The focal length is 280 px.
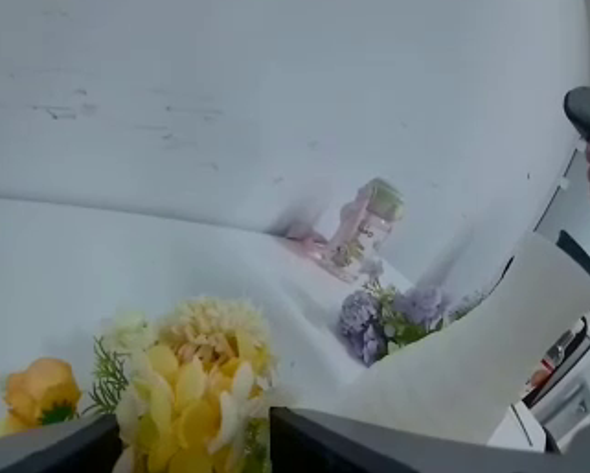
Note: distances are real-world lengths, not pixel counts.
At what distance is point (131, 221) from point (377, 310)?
0.34m

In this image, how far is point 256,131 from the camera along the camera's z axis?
43.0 centimetres

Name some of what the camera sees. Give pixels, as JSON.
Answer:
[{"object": "yellow fabric bouquet", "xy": [195, 396]}]

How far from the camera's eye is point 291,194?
54.0cm

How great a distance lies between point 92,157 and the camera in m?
0.30

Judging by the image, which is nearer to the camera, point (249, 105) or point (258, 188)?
point (249, 105)

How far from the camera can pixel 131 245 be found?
290mm

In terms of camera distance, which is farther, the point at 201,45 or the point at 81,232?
the point at 201,45

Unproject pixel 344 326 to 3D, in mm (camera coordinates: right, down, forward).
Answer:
(66, 112, 354)

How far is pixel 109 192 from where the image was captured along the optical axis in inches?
13.12

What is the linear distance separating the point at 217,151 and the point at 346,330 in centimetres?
31.1

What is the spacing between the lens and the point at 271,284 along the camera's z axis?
37.9 centimetres

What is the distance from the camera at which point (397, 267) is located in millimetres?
990

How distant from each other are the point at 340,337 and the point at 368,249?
0.19 meters

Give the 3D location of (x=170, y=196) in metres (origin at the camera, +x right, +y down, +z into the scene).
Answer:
(-0.187, -0.067, 0.396)

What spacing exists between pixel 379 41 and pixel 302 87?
186mm

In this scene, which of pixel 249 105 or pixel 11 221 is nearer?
pixel 11 221

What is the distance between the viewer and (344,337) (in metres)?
0.36
